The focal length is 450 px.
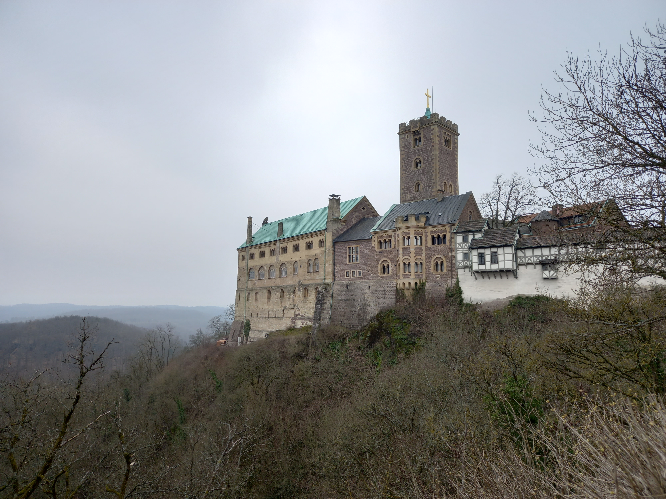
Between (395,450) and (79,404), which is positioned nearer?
(395,450)

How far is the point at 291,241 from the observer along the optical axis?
4609 cm

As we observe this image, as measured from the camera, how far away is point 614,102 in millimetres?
8070

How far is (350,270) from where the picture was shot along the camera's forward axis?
38.9 meters

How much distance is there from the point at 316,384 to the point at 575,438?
24314mm

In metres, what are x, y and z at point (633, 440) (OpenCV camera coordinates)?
(2.83, 1.80, 4.20)

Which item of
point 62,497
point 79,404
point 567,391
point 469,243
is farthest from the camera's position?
point 469,243

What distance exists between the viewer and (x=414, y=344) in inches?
1229

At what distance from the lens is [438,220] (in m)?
34.3

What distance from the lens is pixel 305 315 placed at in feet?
137

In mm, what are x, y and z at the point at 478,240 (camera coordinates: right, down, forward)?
(10391, -611, 31750)

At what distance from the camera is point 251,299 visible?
51000mm

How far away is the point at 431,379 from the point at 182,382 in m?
27.4

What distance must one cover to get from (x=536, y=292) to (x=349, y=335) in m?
14.3

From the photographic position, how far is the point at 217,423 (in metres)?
27.2

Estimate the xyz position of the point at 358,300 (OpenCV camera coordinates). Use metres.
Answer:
(2.16, 4.32, 37.50)

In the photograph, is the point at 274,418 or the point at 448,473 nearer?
the point at 448,473

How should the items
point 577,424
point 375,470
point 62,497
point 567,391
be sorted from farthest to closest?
1. point 62,497
2. point 375,470
3. point 567,391
4. point 577,424

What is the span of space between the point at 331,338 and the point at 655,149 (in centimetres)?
3025

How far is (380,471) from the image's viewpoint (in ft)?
53.6

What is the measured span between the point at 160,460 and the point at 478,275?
24429 mm

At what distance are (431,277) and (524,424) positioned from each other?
22.7m

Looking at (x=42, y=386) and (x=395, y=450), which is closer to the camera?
(x=395, y=450)
